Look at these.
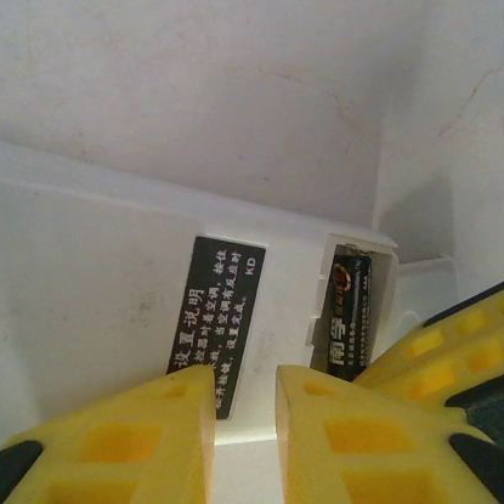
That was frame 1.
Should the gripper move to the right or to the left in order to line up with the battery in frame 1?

right

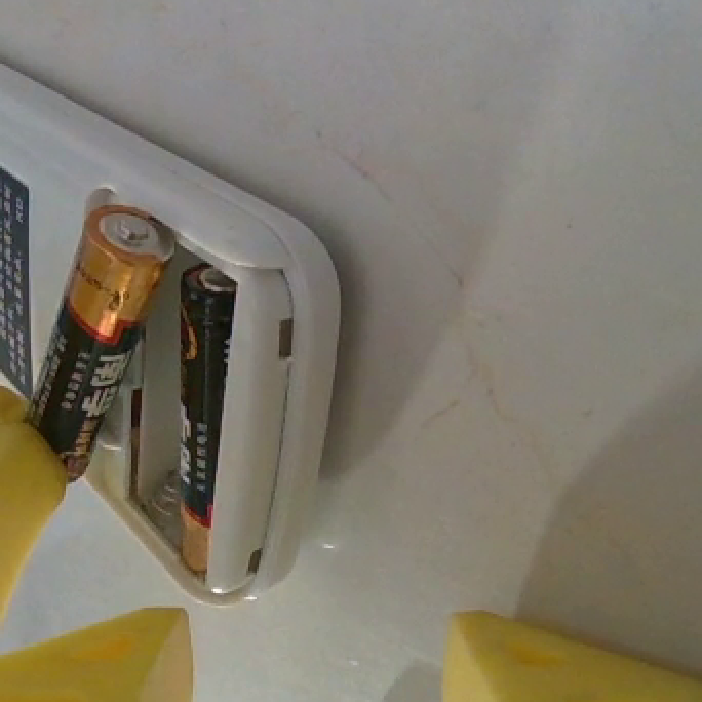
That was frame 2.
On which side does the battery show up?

left

